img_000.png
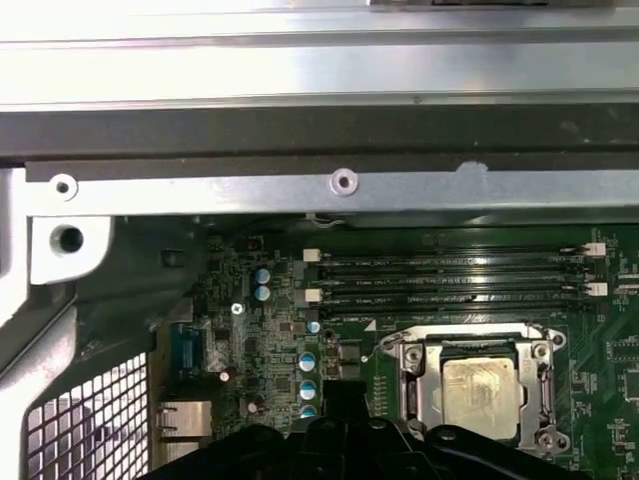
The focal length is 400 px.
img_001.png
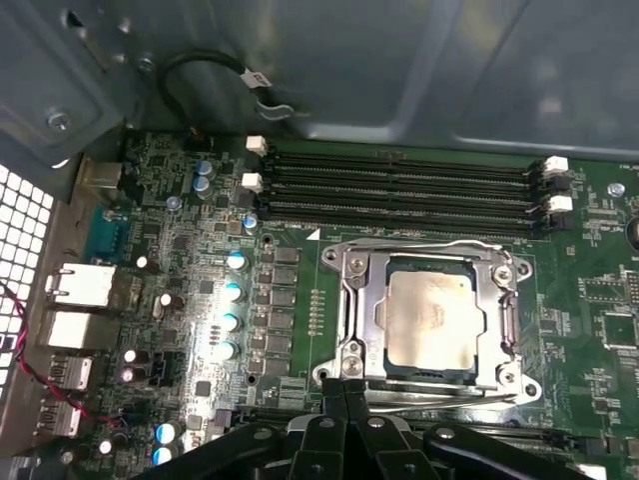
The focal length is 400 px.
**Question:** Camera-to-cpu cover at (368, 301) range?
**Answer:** About 183 mm.

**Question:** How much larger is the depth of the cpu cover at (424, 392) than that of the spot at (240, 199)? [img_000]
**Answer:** About 139 mm.

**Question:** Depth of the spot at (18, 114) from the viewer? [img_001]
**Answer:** About 128 mm.

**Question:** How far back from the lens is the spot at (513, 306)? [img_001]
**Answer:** About 182 mm.

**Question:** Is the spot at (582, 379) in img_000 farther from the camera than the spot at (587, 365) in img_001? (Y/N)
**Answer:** Y.

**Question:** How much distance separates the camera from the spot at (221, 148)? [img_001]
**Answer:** About 210 mm.

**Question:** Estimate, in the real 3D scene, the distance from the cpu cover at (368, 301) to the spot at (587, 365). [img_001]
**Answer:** About 105 mm.

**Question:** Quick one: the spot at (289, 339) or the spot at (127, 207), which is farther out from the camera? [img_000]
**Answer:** The spot at (289, 339).

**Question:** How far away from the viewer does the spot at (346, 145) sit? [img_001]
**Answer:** About 210 mm.

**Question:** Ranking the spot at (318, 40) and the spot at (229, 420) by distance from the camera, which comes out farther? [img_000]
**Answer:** The spot at (318, 40).

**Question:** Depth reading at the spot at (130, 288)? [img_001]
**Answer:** About 179 mm.

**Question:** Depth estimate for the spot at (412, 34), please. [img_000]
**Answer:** About 249 mm.

